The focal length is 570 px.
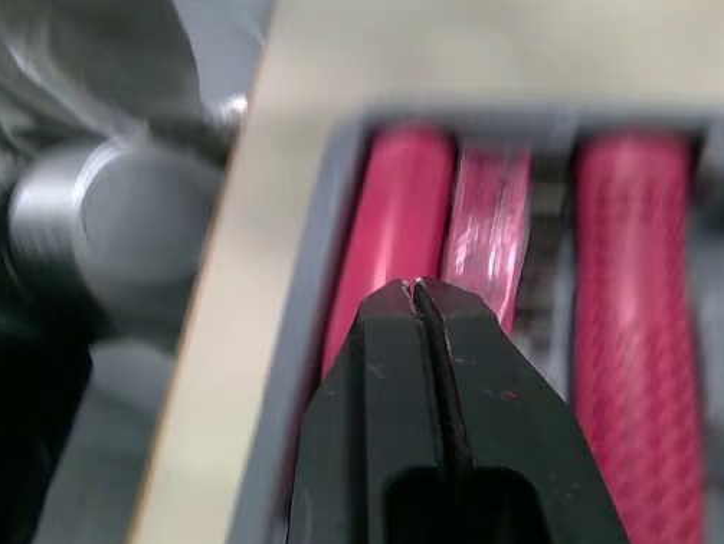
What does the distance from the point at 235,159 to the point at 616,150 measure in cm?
10.2

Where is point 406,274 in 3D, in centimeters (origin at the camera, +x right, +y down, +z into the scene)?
(1.0, 0.0, 12.2)

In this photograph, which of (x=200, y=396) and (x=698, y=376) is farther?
(x=200, y=396)

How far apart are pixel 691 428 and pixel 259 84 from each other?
14.5cm

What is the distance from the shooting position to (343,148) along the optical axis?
139mm

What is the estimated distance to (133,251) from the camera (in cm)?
24.6

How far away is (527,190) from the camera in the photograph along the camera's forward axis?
0.422 ft

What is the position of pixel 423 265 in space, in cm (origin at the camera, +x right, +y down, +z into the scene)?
(1.4, -0.2, 12.4)

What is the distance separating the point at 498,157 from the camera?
0.432 feet

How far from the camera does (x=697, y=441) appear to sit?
0.337 feet

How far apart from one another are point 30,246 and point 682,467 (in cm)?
25.6

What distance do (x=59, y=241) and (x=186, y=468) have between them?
15.3cm

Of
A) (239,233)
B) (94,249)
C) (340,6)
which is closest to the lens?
(239,233)

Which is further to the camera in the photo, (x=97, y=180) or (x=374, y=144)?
(x=97, y=180)

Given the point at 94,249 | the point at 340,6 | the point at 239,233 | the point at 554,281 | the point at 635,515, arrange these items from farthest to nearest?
the point at 94,249 → the point at 340,6 → the point at 239,233 → the point at 554,281 → the point at 635,515

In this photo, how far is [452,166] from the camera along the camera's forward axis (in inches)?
5.35

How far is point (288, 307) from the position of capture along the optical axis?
129 millimetres

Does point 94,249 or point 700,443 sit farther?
point 94,249

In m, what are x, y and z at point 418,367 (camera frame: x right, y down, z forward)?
(0.006, 0.011, 0.066)

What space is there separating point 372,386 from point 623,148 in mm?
91

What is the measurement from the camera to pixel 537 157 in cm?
13.2

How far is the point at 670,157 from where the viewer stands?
12.1 centimetres

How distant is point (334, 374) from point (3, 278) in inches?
9.63
